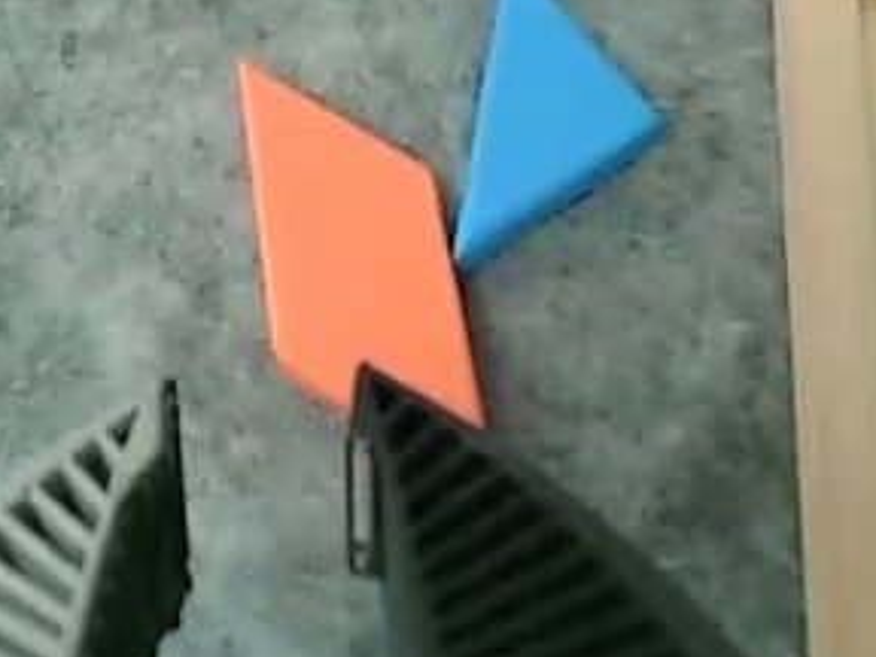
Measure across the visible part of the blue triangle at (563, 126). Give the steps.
Real span: about 2.3 cm
Opposite edges: (479, 111), (650, 143)
Span in pixels = sqrt((650 - 479)^2 + (143 - 111)^2) = 174 px
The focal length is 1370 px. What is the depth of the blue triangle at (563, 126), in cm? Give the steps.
Depth = focal length * real span / span in pixels = 1370 * 2.3 / 174 = 18.1 cm
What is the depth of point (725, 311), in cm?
18.0
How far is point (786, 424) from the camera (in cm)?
17.3
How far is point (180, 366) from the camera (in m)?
0.19
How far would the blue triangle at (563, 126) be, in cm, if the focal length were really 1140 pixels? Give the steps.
Depth = focal length * real span / span in pixels = 1140 * 2.3 / 174 = 15.1 cm
